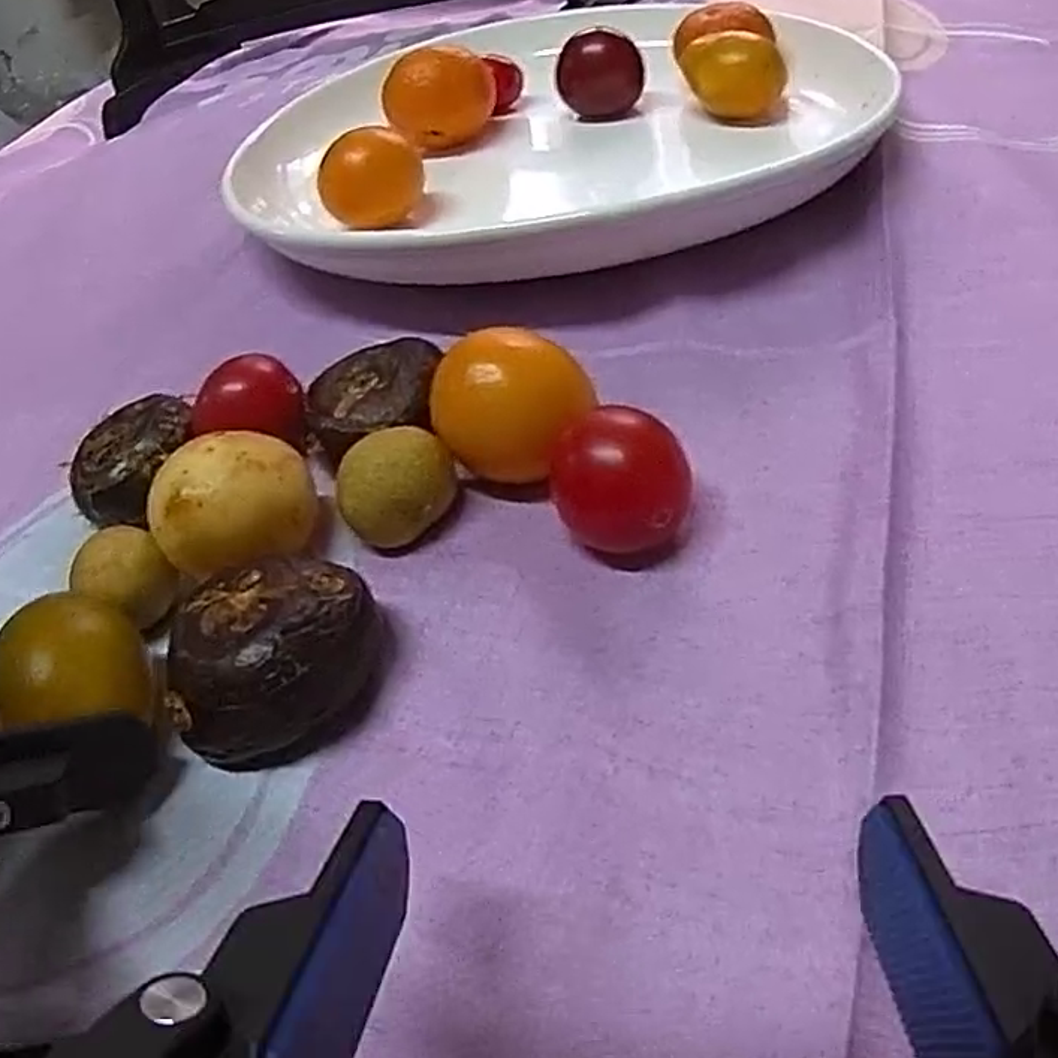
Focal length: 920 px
Q: If a level laser beam moves downward across the image from its top, which of the dark red tomato near column 621, row 475 or the dark brown wrinkled fruit near column 280, row 642 does it cross first?
A: the dark red tomato
Q: Seen from the camera, is the motion left or right when the hand shifts sideways from where the dark red tomato near column 621, row 475 is to where the dark brown wrinkled fruit near column 280, row 642 is?
A: left
Q: If this photo were flipped top to bottom, which half would the dark brown wrinkled fruit near column 280, row 642 appear in, left or right?
A: left
